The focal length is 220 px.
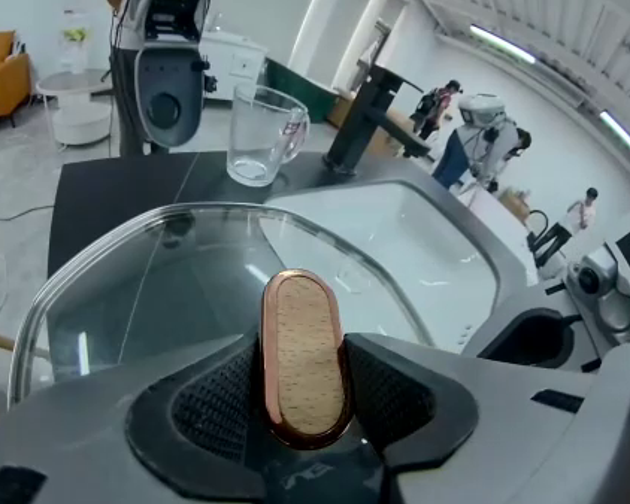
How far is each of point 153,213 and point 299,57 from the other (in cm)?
352.3

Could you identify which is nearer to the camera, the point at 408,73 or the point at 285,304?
the point at 285,304

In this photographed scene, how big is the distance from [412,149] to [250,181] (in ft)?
0.676

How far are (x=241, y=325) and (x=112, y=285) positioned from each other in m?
0.092

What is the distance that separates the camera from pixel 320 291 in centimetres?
10.5

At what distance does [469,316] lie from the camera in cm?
28.4

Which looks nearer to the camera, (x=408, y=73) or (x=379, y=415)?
(x=379, y=415)

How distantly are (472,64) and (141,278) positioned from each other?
540.8 cm

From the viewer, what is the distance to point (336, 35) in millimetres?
2486

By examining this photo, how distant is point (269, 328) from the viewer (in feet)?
0.292

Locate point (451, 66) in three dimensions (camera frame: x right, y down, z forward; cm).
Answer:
(271.1, -344.7, 314.0)

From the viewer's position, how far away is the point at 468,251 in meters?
0.437

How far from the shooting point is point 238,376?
0.248 ft

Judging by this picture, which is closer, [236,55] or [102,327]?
[102,327]

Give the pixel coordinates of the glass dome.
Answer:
(172,287)

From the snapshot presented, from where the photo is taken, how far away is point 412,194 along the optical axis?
0.506 meters

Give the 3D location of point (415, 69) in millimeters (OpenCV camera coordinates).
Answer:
(2133, -3630, 3540)

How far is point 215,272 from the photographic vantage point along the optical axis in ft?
0.539
